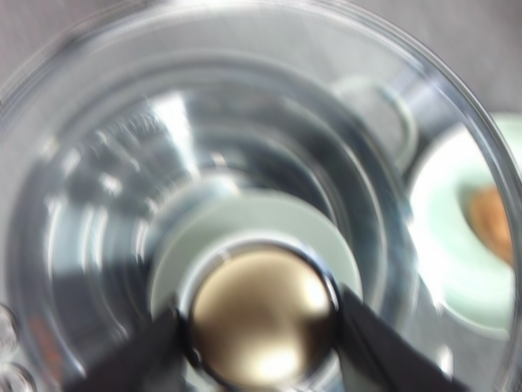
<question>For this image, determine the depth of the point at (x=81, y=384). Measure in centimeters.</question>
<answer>7.7 cm</answer>
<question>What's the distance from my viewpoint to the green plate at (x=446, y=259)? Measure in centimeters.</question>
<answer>39.5 cm</answer>
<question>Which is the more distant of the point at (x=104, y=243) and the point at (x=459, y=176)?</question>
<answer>The point at (x=459, y=176)</answer>
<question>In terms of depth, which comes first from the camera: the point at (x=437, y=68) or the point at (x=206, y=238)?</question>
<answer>The point at (x=206, y=238)</answer>
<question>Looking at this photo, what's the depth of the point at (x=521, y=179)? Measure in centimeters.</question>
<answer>17.1 cm</answer>
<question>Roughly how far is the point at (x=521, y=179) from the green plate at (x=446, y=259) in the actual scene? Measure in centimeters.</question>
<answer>24.4 cm</answer>
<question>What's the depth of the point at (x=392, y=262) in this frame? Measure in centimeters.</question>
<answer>26.9 cm</answer>
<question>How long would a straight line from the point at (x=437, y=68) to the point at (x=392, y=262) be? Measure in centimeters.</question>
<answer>13.7 cm</answer>
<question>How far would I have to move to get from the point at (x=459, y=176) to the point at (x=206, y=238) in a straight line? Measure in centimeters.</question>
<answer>35.0 cm</answer>
